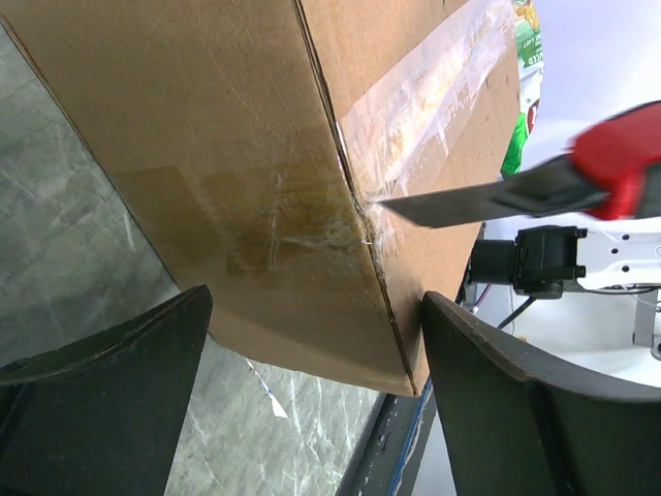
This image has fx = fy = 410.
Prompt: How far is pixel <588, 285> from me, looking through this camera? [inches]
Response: Estimated at 18.7 inches.

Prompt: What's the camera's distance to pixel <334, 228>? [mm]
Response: Approximately 111 millimeters.

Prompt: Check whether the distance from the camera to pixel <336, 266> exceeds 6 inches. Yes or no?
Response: no

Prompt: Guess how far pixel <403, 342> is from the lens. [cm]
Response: Maybe 13.1 centimeters.

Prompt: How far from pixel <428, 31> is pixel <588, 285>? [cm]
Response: About 44.4 centimeters.

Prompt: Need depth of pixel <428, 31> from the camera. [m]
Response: It's about 0.144 meters away.

